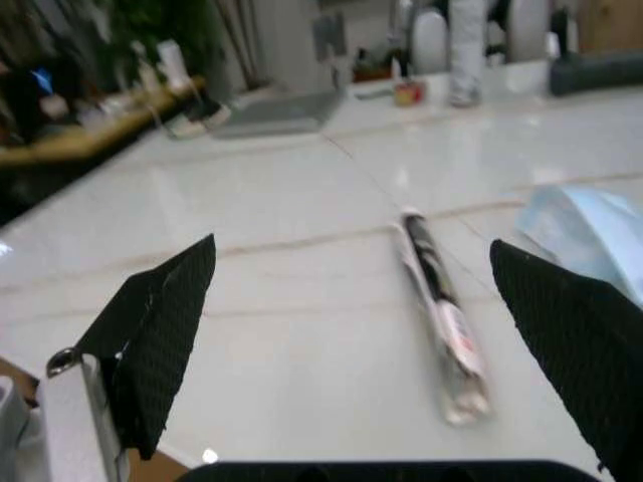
1. What's nearer the camera in this picture, pixel column 499, row 210 or the slim black-and-white wrapper @ column 442, row 310?
The slim black-and-white wrapper @ column 442, row 310.
2. What depth does the camera see pixel column 200, row 58 at?
About 2.88 m.
3. Tell me the distance from the viewpoint to pixel column 378, row 118.
About 0.66 m.
4. Taking depth into account, what's the distance between pixel column 183, row 42 and the slim black-and-white wrapper @ column 442, row 310?
About 3.00 m.
